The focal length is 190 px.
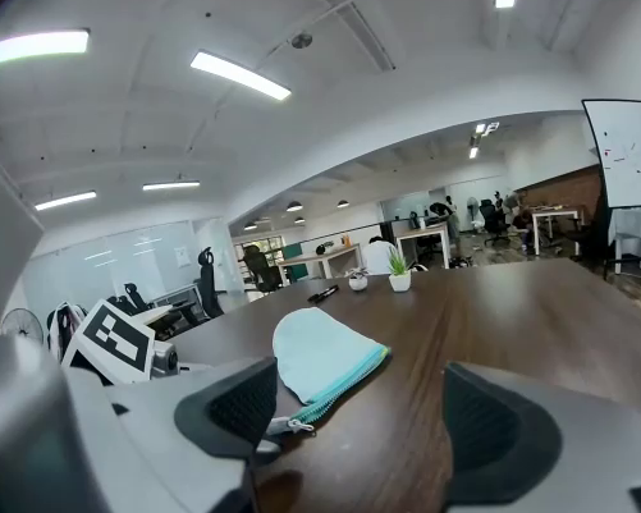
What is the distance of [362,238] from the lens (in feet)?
10.17

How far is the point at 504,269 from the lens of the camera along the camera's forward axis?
39.8cm

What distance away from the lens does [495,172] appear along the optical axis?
11.121ft

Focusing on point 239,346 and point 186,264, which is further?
point 186,264

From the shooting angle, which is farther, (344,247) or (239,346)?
(344,247)

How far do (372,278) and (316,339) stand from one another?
1.492 ft

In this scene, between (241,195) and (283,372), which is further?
(241,195)

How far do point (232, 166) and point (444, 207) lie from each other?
5.46 meters

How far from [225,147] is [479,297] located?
4.97 m

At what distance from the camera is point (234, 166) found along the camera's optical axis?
477.1 centimetres

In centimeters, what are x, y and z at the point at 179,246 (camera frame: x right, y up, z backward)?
(-350.7, 28.5, -444.7)

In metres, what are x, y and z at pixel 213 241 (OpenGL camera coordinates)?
(-3.078, 0.454, -5.357)

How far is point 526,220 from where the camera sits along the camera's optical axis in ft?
7.48

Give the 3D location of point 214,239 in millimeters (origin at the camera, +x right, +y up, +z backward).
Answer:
(-3045, 490, -5370)

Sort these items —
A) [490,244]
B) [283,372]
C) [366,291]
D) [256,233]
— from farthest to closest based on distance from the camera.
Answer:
[256,233] → [490,244] → [366,291] → [283,372]

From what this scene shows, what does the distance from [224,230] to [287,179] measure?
2747 millimetres

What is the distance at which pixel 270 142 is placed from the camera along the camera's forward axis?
386.0 cm

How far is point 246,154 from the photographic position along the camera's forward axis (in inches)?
171.71

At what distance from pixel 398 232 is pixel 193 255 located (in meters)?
4.84

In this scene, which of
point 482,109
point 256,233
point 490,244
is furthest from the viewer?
point 256,233

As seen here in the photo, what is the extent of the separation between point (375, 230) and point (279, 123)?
9.541ft

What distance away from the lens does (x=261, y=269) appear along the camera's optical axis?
3.23 meters

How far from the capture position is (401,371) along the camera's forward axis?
0.704 ft
